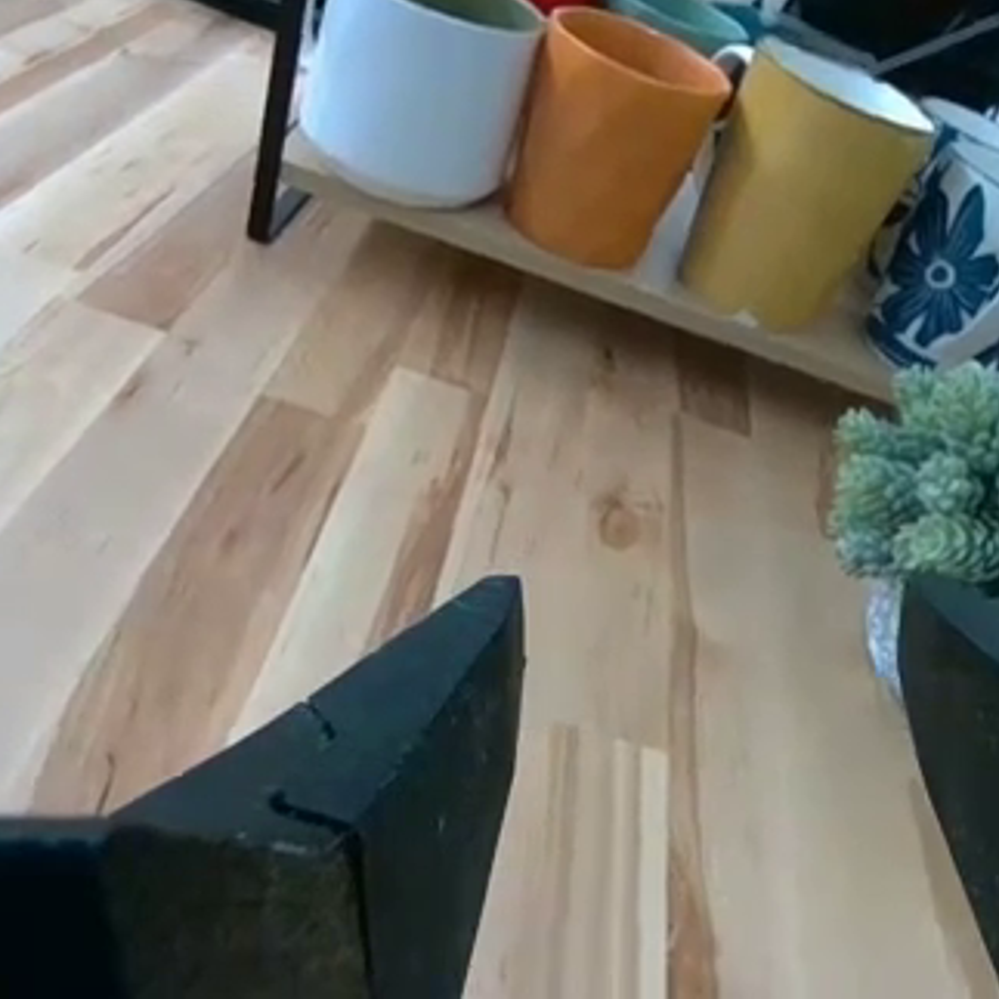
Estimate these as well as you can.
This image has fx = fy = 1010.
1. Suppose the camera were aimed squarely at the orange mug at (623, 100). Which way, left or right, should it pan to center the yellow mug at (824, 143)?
right
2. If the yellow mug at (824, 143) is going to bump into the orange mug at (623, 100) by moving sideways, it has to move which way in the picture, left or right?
left
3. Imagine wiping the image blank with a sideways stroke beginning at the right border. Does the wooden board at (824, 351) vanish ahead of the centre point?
yes
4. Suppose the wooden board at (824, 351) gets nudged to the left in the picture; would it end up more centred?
yes
